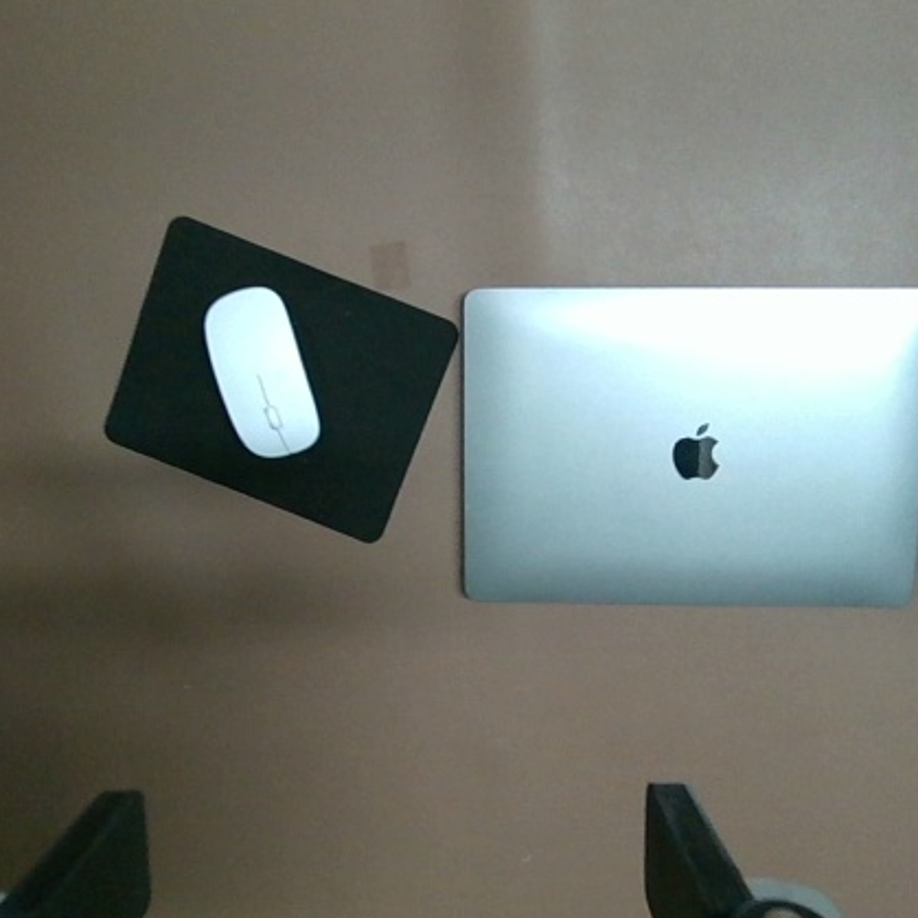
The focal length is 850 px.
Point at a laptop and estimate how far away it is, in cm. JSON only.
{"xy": [673, 443], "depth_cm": 55.9}
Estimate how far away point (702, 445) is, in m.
0.559
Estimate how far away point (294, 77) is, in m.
0.538
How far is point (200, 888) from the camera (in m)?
0.644
